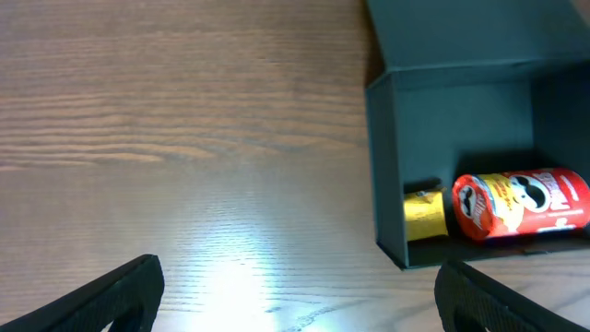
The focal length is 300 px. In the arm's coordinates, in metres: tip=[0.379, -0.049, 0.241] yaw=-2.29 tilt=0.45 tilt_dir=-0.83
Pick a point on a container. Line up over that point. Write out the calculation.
Container: at (477, 96)
Going straight down, the gripper lands at: (285, 193)
Gap right in the picture ≈ 0.224 m
Gap up in the picture ≈ 0.114 m
Picture right, in the arm's axes = (cos(yaw), sin(yaw)) = (cos(-2.29), sin(-2.29)) = (-0.659, -0.752)
Picture up, in the arm's axes = (-sin(yaw), cos(yaw)) = (0.752, -0.659)
Move = gap right · picture right + gap up · picture up = 0.224 · (-0.659, -0.752) + 0.114 · (0.752, -0.659) = (-0.062, -0.244) m
New position = tip + move = (0.379, -0.049) + (-0.062, -0.244) = (0.317, -0.293) m
Length of the move = √((-0.062)² + (-0.244)²) = 0.252 m
Lined up already (within 0.02 m)? 0.252 ≥ 0.02, so no
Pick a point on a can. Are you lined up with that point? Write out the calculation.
Can: at (525, 202)
Going straight down, the gripper lands at: (285, 193)
Gap right in the picture ≈ 0.230 m
Gap up in the picture ≈ -0.001 m
Picture right, in the arm's axes = (cos(yaw), sin(yaw)) = (cos(-2.29), sin(-2.29)) = (-0.659, -0.752)
Picture up, in the arm's axes = (-sin(yaw), cos(yaw)) = (0.752, -0.659)
Move = gap right · picture right + gap up · picture up = 0.230 · (-0.659, -0.752) + (-0.001) · (0.752, -0.659) = (-0.152, -0.172) m
New position = tip + move = (0.379, -0.049) + (-0.152, -0.172) = (0.227, -0.221) m
Length of the move = √((-0.152)² + (-0.172)²) = 0.230 m
Lined up (within 0.02 m)? 0.230 ≥ 0.02, so no
